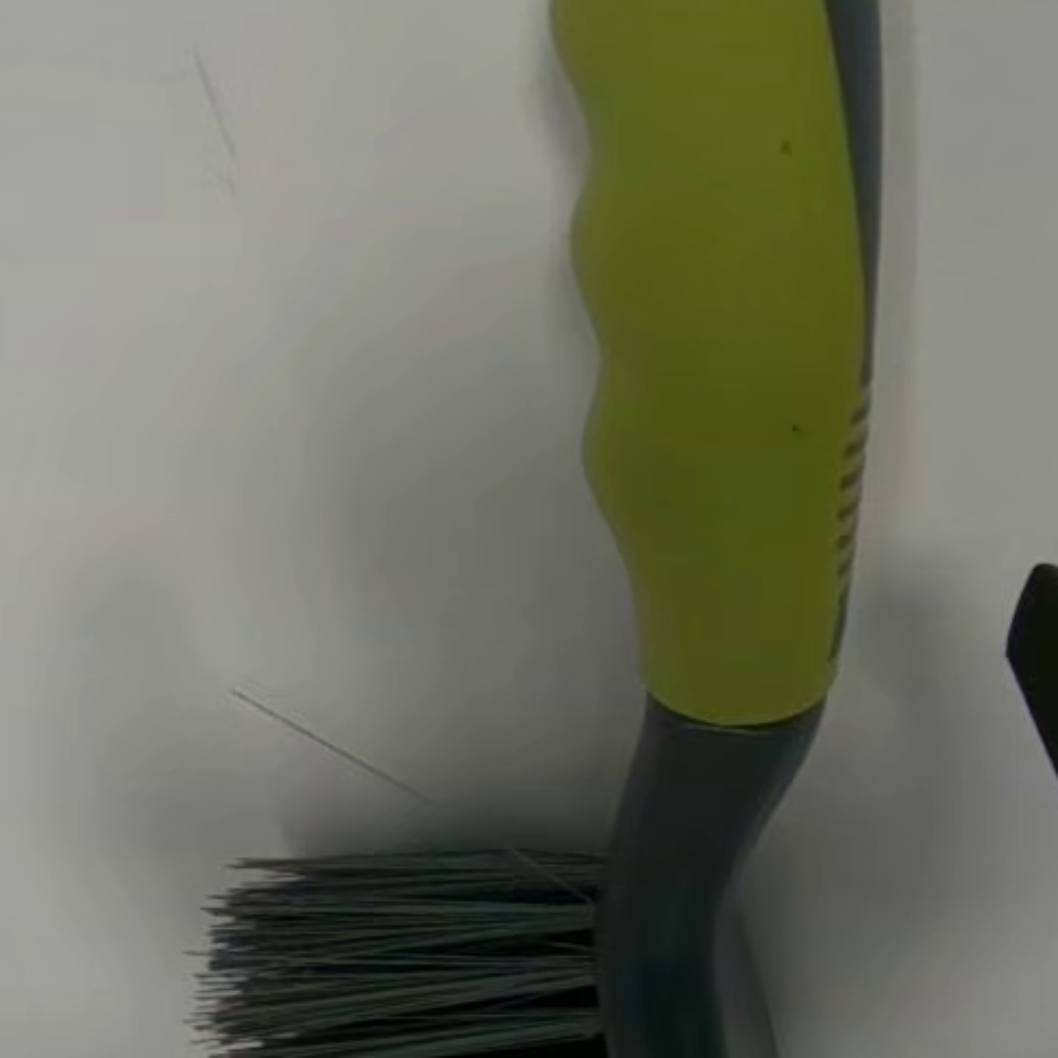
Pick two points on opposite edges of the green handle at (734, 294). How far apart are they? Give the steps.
True size ≈ 2.5 cm
Opposite edges: (589, 305), (865, 285)
Size in pixels = √((865 − 589)² + (305 − 285)²) = 277 px
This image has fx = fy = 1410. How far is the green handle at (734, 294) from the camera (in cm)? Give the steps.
Distance from the camera = focal length × true size / size in pixels = 1410 × 2.5 / 277 = 12.7 cm
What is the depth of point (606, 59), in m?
0.125
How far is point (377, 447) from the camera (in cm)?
17.9
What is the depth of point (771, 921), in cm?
20.3
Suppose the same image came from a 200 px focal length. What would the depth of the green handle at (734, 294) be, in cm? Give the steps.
Distance from the camera = focal length × true size / size in pixels = 200 × 2.5 / 277 = 1.8 cm
